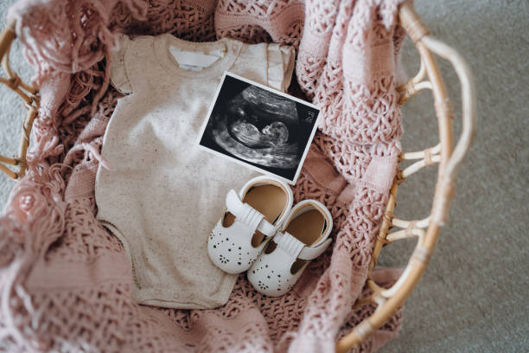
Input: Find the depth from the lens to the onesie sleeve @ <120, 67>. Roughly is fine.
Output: 61 centimeters
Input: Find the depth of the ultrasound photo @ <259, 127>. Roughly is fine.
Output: 62 centimeters
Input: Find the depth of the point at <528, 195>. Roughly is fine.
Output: 73 centimeters
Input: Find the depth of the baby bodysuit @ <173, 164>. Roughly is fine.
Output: 61 centimeters
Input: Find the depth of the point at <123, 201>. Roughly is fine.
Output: 60 centimeters
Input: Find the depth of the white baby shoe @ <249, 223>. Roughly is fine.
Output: 57 centimeters
